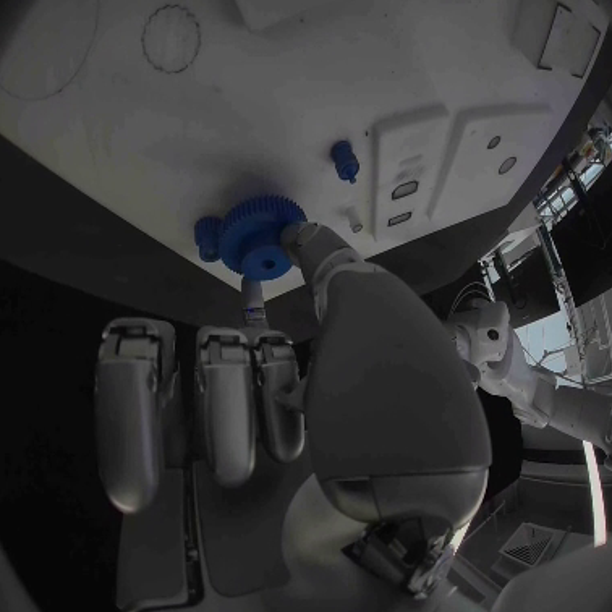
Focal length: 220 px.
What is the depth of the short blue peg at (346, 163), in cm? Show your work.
Physical size ≈ 2.3 cm
Edges: (336, 141), (354, 181)
Apparent size = √((354 - 336)² + (181 - 141)²) = 44 px
Depth = focal length × physical size / apparent size = 220 × 2.3 / 44 = 11.5 cm
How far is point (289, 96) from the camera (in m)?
0.085
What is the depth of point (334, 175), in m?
0.139
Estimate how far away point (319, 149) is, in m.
0.118
